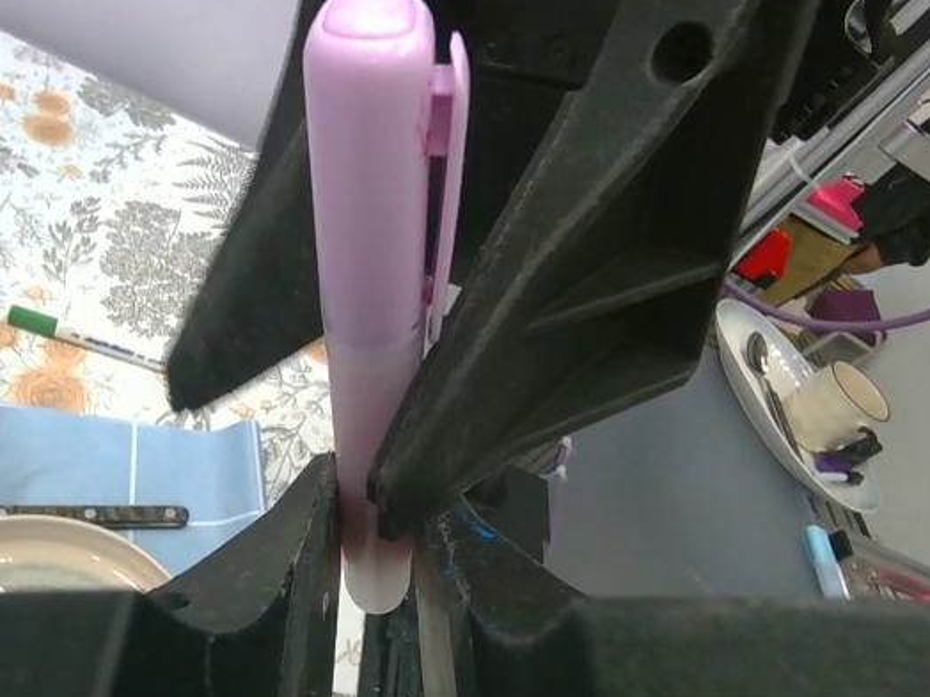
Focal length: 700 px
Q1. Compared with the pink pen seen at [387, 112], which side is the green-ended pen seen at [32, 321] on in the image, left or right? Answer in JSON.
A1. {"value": "left"}

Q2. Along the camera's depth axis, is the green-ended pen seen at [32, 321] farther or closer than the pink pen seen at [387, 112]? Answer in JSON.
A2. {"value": "farther"}

